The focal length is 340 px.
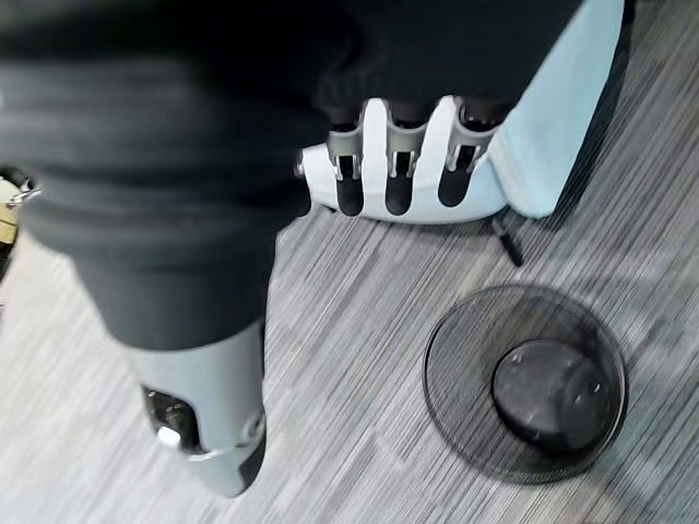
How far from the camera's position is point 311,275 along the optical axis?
0.96 m

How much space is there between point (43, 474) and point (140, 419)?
2.505 ft

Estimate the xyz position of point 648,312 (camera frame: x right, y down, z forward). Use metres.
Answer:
(0.492, 0.053, 0.537)

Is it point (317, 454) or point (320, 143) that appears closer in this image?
point (320, 143)

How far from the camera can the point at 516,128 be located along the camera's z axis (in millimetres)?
375

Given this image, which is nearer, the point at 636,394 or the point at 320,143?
the point at 320,143

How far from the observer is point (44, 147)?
1.64 inches

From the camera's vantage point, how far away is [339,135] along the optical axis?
12.7 centimetres

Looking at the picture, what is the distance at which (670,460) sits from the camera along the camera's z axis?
0.48 meters

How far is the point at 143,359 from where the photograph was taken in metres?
0.06

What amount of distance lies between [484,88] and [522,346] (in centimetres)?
62.5

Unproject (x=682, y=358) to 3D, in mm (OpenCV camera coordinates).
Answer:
(513, 118, 500)

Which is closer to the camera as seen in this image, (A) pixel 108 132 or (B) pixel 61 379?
(A) pixel 108 132

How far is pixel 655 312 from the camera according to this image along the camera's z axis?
53.2 cm

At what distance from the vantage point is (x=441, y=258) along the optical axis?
2.447 feet

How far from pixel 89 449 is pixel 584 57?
70.42 inches

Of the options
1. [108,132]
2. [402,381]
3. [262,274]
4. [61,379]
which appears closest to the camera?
[108,132]

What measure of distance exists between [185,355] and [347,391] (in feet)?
2.47

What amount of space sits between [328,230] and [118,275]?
36.92 inches

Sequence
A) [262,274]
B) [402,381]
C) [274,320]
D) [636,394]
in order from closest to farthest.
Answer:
[262,274] → [636,394] → [402,381] → [274,320]

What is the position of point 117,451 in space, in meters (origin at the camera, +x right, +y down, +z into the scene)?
(-0.748, 0.592, 1.166)

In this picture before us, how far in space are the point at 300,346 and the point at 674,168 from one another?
2.679 ft

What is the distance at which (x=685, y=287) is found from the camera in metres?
0.52
